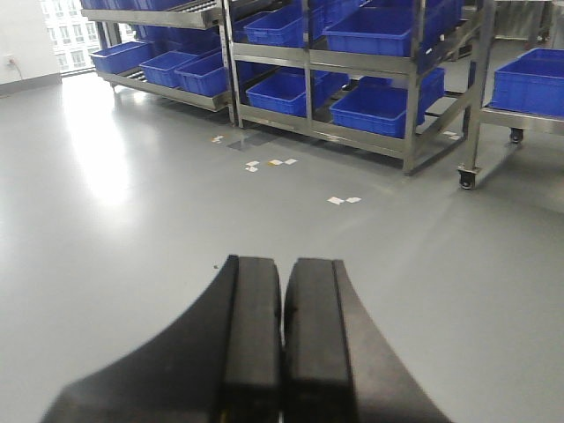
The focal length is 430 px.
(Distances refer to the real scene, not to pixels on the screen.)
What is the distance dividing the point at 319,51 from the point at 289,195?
2.504 ft

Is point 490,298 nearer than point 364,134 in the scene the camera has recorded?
Yes

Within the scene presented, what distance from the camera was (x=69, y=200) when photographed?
7.062 feet

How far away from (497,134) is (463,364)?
1758 millimetres

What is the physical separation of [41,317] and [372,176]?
153.2 cm

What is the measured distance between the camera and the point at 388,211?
185.9cm

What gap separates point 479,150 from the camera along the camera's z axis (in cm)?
234.1

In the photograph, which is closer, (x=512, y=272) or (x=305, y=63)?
(x=512, y=272)

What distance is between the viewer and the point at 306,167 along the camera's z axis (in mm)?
2305

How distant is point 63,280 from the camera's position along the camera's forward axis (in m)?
1.596

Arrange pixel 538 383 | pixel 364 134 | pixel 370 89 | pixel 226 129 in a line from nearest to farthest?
pixel 538 383 → pixel 364 134 → pixel 370 89 → pixel 226 129

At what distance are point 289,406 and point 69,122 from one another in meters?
3.581

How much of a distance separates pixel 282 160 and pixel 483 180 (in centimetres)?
100.6

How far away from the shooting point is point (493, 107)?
6.132 feet

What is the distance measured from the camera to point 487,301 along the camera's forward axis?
1.348 meters

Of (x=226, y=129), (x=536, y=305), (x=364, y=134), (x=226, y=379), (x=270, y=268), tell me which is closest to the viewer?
(x=226, y=379)

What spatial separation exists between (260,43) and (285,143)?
0.596 metres

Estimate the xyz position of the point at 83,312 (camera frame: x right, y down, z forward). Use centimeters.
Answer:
(-61.0, 39.5, 144.0)

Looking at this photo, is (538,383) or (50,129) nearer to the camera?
(538,383)

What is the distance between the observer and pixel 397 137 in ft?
6.978

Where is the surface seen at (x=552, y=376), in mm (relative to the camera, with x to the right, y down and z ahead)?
(719, 467, 1099)

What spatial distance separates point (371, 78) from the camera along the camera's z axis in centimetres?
252.2

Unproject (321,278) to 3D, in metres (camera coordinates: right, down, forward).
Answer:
(0.013, 0.021, 0.107)
